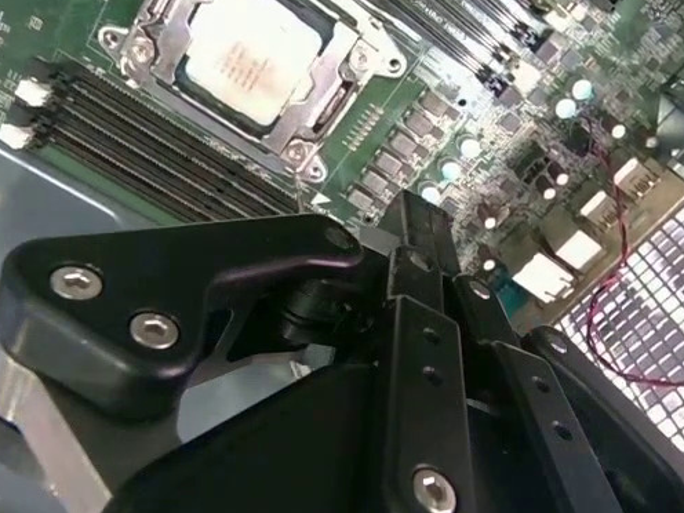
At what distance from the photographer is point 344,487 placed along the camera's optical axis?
69 mm

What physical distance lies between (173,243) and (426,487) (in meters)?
0.055

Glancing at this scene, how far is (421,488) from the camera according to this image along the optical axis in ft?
0.211

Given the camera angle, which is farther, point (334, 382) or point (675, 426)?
point (675, 426)

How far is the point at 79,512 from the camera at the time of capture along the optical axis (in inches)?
2.77

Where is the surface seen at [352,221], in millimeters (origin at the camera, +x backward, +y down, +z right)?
(-252, -16, 5)

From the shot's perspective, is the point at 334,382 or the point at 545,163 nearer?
the point at 334,382

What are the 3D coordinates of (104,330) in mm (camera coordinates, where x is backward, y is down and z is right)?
(-71, 9, -30)

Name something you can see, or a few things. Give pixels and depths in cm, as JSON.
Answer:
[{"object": "metal-framed socket", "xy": [160, 21], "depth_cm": 20.6}, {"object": "cpu", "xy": [248, 55], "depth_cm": 20.9}, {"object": "green motherboard", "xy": [407, 117], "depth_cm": 22.4}]

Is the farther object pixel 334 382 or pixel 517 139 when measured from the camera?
pixel 517 139

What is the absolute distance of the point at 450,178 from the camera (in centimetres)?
23.1

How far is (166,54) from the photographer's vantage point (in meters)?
0.211

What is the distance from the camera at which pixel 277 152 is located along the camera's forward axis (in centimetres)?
23.1

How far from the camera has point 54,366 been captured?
0.072m

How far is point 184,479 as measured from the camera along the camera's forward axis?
62mm

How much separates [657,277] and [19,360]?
20.2 cm

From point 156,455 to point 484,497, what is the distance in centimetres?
4.4
